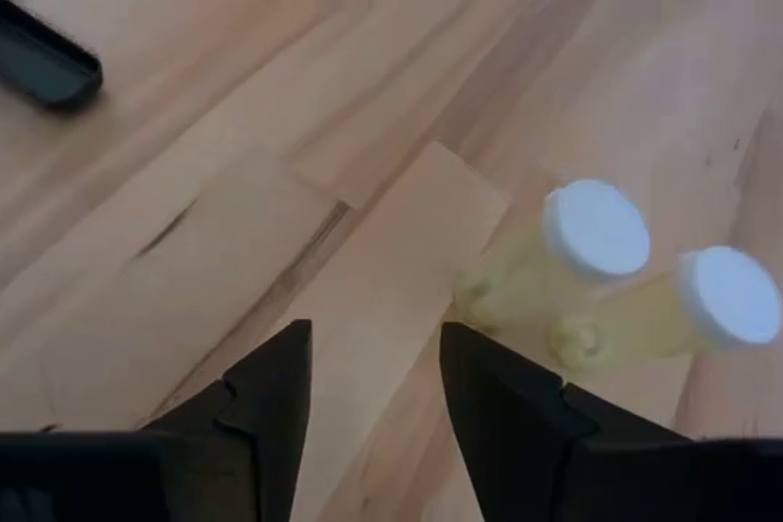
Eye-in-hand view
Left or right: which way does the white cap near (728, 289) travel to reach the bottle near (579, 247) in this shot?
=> left
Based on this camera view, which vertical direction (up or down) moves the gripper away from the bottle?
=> down
